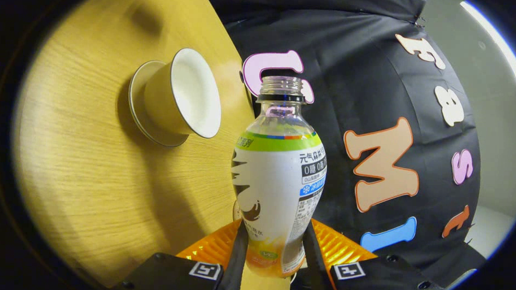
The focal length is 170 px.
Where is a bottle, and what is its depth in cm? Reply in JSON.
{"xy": [279, 160], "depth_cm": 8.3}
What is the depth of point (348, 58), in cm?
57.0
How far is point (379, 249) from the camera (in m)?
0.539
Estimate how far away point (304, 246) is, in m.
0.105
